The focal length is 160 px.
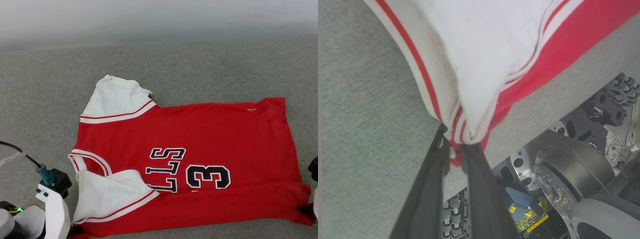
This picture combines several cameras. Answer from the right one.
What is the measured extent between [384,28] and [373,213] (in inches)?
5.51

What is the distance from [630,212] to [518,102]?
7.17 inches

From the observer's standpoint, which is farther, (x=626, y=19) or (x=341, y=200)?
(x=626, y=19)

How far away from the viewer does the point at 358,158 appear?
10.2 cm

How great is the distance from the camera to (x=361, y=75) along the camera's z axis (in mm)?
85

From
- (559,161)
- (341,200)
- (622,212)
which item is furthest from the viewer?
(559,161)

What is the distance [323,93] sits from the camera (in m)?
0.080

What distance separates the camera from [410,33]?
77mm

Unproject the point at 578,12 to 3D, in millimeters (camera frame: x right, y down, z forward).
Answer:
(72, -78, 119)

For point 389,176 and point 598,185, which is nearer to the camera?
point 389,176

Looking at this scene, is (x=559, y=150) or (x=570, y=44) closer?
(x=570, y=44)

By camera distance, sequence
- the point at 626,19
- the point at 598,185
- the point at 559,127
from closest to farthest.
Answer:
the point at 626,19
the point at 598,185
the point at 559,127

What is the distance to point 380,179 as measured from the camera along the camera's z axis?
0.115 meters

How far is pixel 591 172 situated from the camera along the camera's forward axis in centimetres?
31.9

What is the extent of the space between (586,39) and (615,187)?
10.26 inches

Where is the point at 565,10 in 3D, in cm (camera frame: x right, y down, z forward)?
(6.0, -7.6, 11.4)

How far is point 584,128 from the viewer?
47.1cm

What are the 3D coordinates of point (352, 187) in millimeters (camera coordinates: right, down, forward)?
(-94, 50, 108)

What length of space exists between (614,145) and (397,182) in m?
0.640

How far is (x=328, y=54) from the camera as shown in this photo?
75 millimetres

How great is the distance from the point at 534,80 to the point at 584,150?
0.287 metres

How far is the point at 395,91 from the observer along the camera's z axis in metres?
0.097

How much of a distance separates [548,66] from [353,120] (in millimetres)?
142
